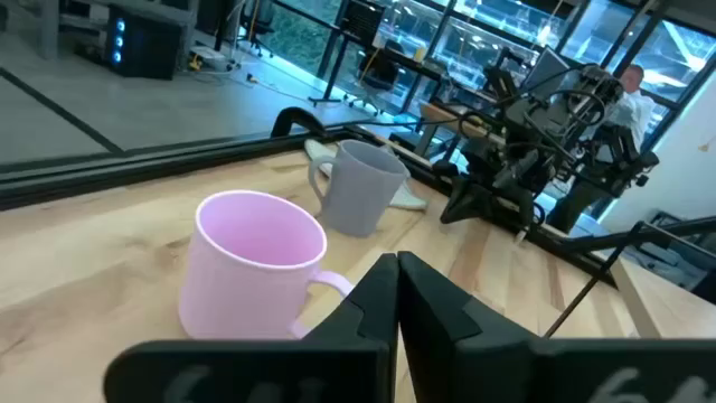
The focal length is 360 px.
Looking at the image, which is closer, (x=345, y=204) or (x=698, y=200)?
(x=345, y=204)

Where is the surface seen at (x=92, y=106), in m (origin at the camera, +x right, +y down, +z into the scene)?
(-1.648, -0.601, 2.194)

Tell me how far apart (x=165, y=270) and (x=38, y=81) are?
2.770m

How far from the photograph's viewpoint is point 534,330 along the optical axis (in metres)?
0.431

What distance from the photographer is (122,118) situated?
2222mm

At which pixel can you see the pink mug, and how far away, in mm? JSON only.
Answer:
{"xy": [256, 266], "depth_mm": 203}

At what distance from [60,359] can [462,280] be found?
40.3cm

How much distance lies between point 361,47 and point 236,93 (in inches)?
52.26

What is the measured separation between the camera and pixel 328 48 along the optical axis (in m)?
4.510

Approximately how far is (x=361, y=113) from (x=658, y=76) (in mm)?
3079

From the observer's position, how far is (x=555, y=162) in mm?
615

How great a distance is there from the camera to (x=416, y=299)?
79mm

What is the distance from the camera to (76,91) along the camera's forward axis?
2.284 meters

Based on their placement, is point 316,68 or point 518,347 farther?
point 316,68

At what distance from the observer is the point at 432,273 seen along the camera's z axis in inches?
3.48

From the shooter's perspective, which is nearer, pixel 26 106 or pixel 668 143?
pixel 26 106

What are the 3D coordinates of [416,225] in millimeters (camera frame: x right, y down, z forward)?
(85, 32, 562)

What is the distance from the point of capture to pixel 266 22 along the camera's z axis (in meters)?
4.822
